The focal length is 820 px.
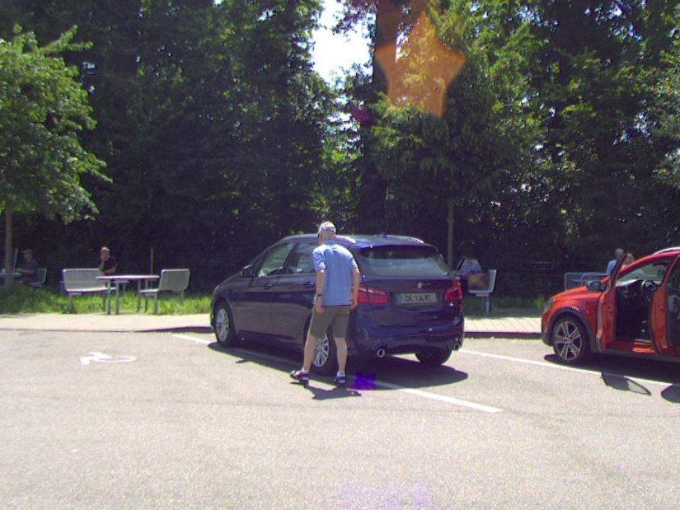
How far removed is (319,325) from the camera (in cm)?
862

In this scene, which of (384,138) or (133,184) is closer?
(384,138)

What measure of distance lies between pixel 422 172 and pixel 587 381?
1005cm

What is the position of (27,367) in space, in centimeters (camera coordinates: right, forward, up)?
(-366, 969, -126)

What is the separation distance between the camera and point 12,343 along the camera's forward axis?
11825 mm

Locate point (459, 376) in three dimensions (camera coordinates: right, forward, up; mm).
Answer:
(1332, 9101, -1300)

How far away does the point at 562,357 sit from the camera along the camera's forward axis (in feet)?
34.7

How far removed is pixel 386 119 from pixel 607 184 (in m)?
8.76

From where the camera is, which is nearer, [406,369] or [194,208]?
[406,369]

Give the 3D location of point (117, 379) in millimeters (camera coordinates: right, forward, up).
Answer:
(-2347, 8717, -1264)

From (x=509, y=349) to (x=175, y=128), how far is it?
58.4 feet

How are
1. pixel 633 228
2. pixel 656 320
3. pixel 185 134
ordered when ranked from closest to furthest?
1. pixel 656 320
2. pixel 633 228
3. pixel 185 134

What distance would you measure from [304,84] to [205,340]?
1554cm

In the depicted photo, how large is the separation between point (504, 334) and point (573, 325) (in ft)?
7.71

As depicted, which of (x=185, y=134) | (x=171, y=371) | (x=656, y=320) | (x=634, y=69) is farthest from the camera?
(x=185, y=134)

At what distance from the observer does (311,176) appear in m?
27.5

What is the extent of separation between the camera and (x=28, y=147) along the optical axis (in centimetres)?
1796

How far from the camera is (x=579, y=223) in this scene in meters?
25.6

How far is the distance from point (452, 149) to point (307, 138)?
9.75 metres

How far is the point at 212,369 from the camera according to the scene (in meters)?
9.44

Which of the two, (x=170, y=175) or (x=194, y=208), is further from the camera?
(x=194, y=208)

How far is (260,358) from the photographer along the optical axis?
10.4 meters

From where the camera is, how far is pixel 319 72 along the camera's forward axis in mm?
26248
